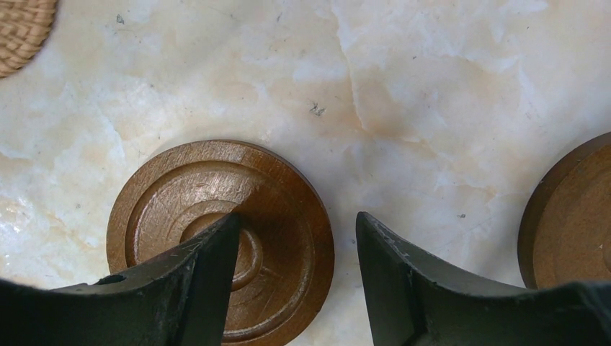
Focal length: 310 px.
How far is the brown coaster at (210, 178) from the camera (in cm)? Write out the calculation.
Actual size: about 10.9 cm
Opposite edges: (133, 175), (325, 297)
Apparent size = sqrt((325 - 133)^2 + (297 - 175)^2) = 227 px
Distance = focal length * actual size / apparent size = 310 * 10.9 / 227 = 14.9 cm
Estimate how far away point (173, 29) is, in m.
0.143
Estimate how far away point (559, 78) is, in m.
0.141
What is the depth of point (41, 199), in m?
0.157
